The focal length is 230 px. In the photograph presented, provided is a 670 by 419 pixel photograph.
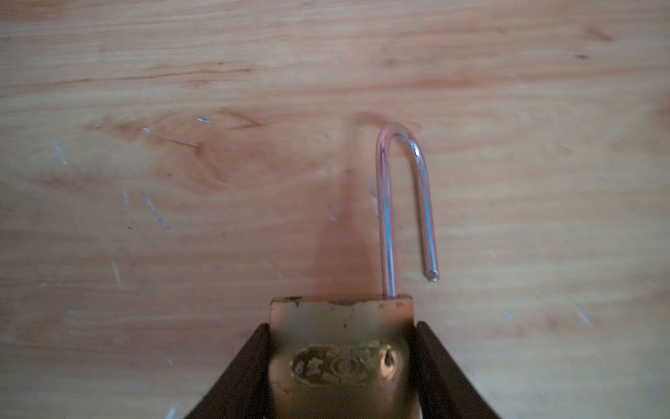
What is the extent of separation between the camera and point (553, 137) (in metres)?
0.15

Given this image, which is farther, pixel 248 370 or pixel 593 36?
pixel 593 36

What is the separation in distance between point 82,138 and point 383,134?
0.21 metres

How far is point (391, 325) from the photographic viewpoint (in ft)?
0.25

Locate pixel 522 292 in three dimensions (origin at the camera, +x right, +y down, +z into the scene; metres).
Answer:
(0.098, 0.046, 0.127)

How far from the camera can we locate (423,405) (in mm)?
62

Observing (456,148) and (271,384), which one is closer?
(271,384)

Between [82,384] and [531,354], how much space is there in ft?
0.78

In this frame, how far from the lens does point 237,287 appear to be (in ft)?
0.44

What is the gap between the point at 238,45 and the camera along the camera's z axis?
18.2 centimetres

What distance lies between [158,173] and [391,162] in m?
0.15

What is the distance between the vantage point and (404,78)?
0.544 feet

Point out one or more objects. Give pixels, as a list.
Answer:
- brass padlock (341, 362)

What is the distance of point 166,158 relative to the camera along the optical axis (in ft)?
0.52

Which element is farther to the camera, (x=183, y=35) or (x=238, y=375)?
(x=183, y=35)

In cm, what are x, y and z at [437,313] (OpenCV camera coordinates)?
(5.2, 5.6, 12.6)

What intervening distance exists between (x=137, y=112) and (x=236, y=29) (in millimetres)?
95

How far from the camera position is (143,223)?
0.485 ft
